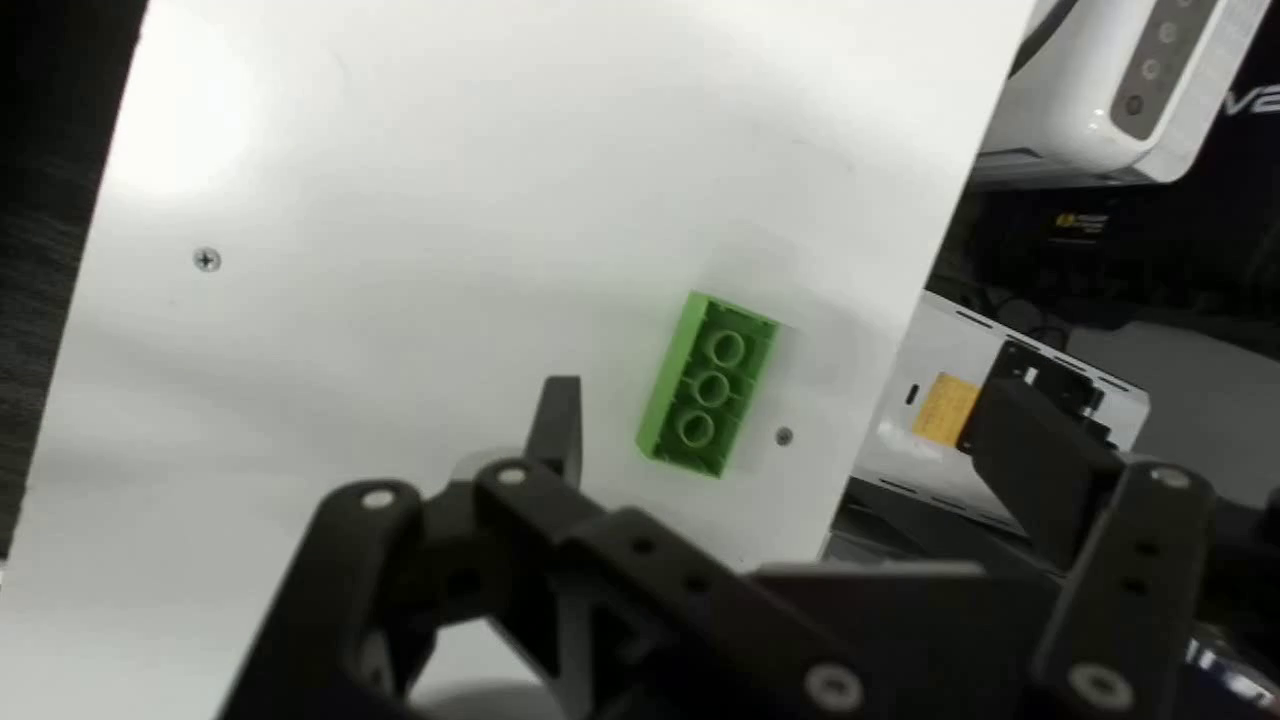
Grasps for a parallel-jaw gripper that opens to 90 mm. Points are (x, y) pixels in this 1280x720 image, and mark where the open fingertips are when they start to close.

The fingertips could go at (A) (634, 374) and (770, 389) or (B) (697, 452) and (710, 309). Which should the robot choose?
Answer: A

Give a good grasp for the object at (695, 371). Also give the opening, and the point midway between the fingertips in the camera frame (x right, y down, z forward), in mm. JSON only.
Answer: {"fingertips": [[639, 363], [762, 402]], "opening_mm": 55, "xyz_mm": [23, 8, 289]}

